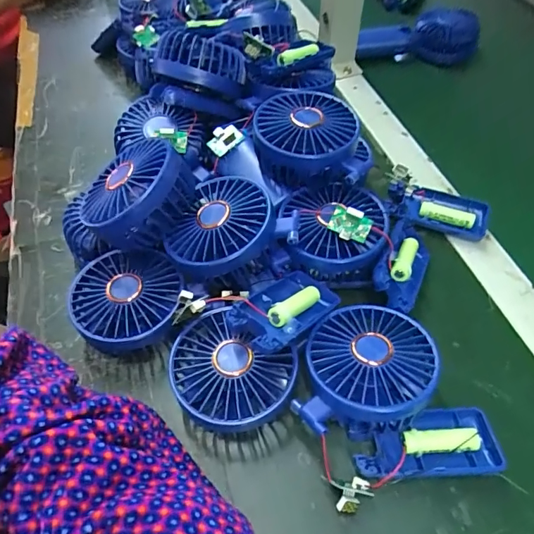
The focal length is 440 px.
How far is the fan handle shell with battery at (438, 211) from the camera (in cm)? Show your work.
Endpoints: (388, 201), (487, 226)
True size ~ 10.0 cm
Size in pixels = sqrt((487 - 388)**2 + (226 - 201)**2) = 102 px
Depth = focal length * true size / size in pixels = 440 * 10.0 / 102 = 43.1 cm
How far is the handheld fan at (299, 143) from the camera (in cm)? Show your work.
Endpoints: (253, 136), (359, 136)
True size ~ 9.1 cm
Size in pixels = 359 - 253 = 106 px
Depth = focal length * true size / size in pixels = 440 * 9.1 / 106 = 37.8 cm
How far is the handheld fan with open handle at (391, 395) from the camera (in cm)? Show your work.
Endpoints: (343, 307), (419, 478)
True size ~ 12.8 cm
Size in pixels = sqrt((419 - 343)**2 + (478 - 307)**2) = 187 px
Depth = focal length * true size / size in pixels = 440 * 12.8 / 187 = 30.1 cm
